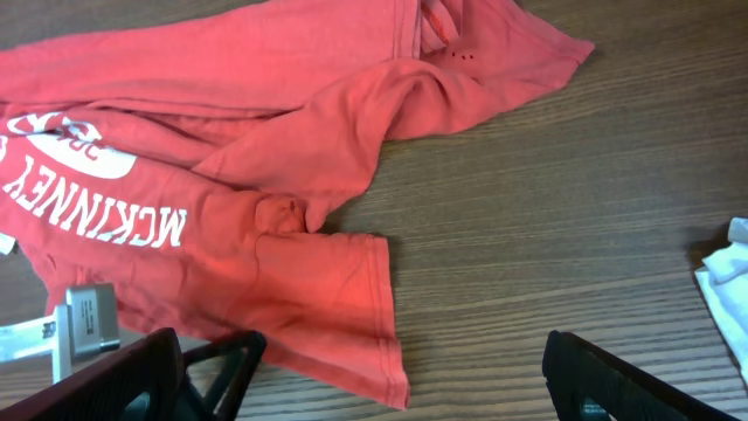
<question>Tell me the sideways offset of the red cloth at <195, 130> relative to the end effector.</question>
<answer>15.4 cm left, more or less.</answer>
<question>How far should I advance the hand so its fingertips are level with the red cloth?</question>
<answer>Approx. 25.6 cm.</answer>
<question>Test item: indicate whether the white garment at <722, 275> is located left or right of the gripper.</question>
<answer>right</answer>
<question>How far in the gripper's pointing direction does the white garment at <722, 275> lie beyond the fingertips?</question>
<answer>That'd be 13.4 cm.</answer>
